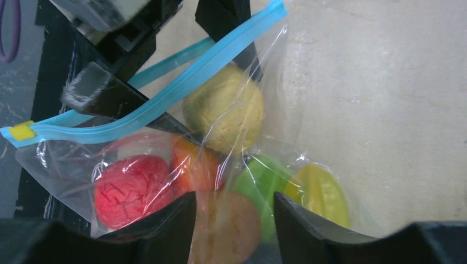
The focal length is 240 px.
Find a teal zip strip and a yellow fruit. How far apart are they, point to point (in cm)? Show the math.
Teal zip strip: pixel (240, 38), depth ≈ 13.6 cm
Yellow fruit: pixel (222, 106), depth ≈ 18.6 cm
Gap across the image ≈ 3.6 cm
Depth gap = 18.6 − 13.6 = 5.0 cm
Total distance = √(gap across the image² + depth gap²) = √(3.6² + 5.0²) = 6.2 cm
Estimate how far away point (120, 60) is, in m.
0.140
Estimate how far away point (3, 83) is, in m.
0.313
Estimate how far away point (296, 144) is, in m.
0.248
